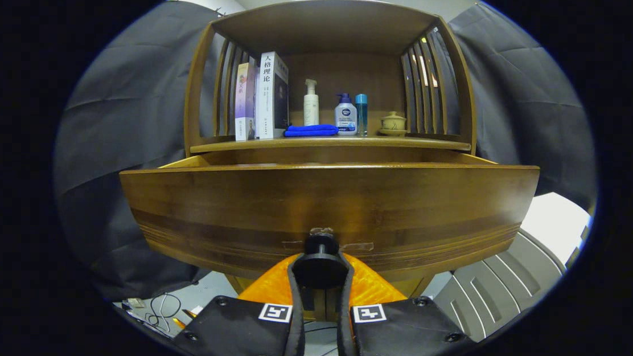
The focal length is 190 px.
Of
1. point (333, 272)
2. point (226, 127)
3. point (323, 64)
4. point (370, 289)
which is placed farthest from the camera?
point (323, 64)

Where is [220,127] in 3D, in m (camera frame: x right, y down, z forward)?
(-0.246, -0.148, 0.413)

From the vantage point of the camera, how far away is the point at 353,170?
0.404 feet

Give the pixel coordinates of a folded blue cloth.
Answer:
(311,133)

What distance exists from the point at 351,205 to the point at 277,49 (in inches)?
26.03

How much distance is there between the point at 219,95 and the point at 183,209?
360 mm

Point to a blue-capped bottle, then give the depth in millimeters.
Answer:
(346, 115), 477 millimeters

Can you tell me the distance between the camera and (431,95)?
0.358m

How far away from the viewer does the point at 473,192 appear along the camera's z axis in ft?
0.383

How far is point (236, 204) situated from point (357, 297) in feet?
0.384

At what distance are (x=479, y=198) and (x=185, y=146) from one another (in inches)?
17.88

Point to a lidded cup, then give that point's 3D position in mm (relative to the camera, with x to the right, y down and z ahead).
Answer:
(393, 123), at (214, -177, 476)

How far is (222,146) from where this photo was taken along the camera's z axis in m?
0.304

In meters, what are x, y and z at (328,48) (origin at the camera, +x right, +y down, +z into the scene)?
(0.032, -0.521, 0.501)

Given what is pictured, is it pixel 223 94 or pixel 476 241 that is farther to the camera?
pixel 223 94

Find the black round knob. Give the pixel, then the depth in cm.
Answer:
(320, 263), 10.7 cm

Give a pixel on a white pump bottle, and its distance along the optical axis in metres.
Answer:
[311, 103], 0.493 metres

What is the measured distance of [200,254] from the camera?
0.162 meters

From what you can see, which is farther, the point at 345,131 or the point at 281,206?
the point at 345,131

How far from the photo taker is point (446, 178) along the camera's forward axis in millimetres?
116

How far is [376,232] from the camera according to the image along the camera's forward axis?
0.135m

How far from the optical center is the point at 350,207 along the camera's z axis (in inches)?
5.17

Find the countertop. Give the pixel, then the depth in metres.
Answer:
[424, 142], 0.262 metres
